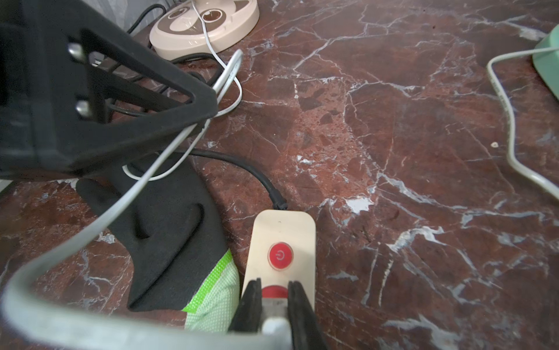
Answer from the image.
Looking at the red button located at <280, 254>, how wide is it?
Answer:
For the red button located at <280, 254>, the width is 1.6 cm.
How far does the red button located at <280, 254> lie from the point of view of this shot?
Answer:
The image puts the red button located at <280, 254> at a depth of 13.3 cm.
